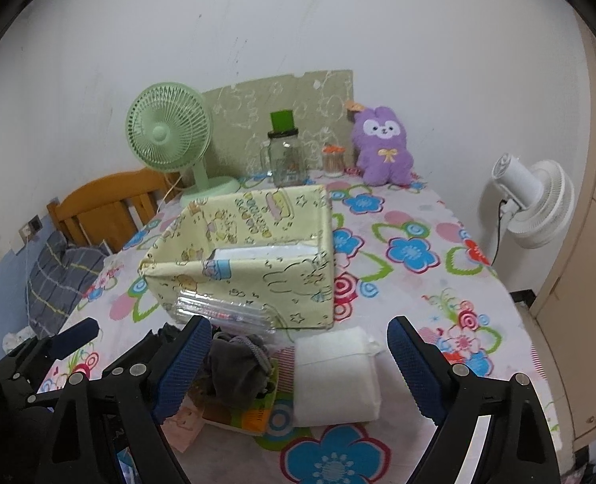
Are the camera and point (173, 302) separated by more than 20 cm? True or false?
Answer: True.
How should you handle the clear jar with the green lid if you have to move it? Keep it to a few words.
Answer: Grip its body gently, keeping it upright.
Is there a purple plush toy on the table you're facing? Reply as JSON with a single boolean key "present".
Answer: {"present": true}
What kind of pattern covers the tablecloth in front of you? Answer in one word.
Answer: Floral
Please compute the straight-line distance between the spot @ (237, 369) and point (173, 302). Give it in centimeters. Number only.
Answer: 12.9
